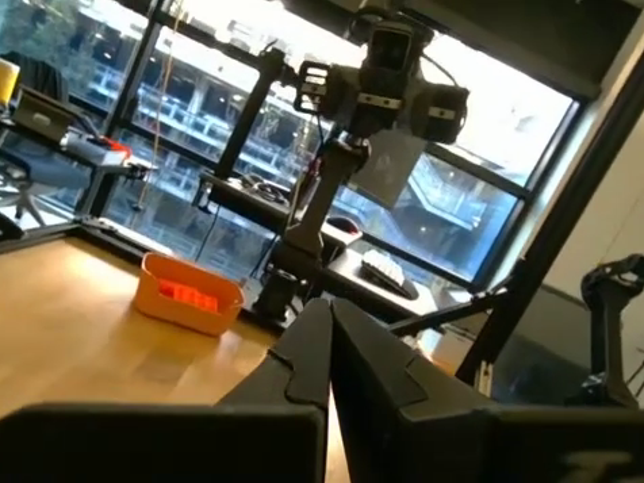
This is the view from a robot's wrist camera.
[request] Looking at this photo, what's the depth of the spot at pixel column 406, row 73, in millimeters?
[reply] 502
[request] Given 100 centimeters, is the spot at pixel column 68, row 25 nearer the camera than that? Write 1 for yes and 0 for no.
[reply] 0
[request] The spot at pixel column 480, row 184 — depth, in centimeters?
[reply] 368.1
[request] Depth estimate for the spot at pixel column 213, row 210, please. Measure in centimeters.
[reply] 129.7
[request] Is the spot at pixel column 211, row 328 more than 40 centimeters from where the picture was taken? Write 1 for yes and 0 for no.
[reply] 1
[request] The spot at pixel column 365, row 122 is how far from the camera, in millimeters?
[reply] 516
